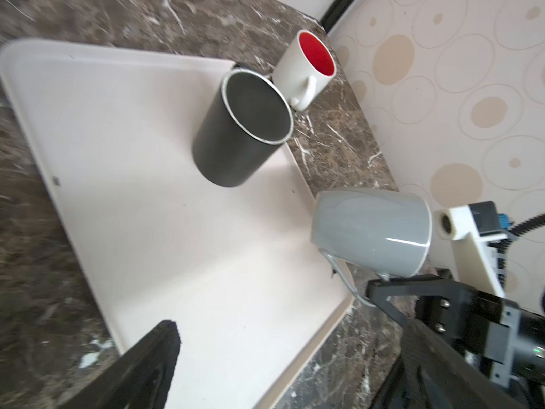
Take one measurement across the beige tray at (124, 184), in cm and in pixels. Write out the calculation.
Actual size ≈ 27.3 cm
Edge pixels: (75, 253), (293, 158)
Size in pixels = √((293 - 75)² + (253 - 158)²) = 238 px
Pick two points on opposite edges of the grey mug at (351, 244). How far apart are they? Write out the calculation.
Actual size ≈ 10.3 cm
Edge pixels: (311, 239), (427, 254)
Size in pixels = √((427 - 311)² + (254 - 239)²) = 117 px
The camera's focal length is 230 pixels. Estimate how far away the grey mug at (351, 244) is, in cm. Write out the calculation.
Distance = focal length × actual size / size in pixels = 230 × 10.3 / 117 = 20.2 cm
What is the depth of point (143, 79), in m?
0.262
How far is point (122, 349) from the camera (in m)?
0.176
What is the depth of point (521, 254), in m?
0.497
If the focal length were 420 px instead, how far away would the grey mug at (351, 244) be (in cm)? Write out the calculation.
Distance = focal length × actual size / size in pixels = 420 × 10.3 / 117 = 37.0 cm
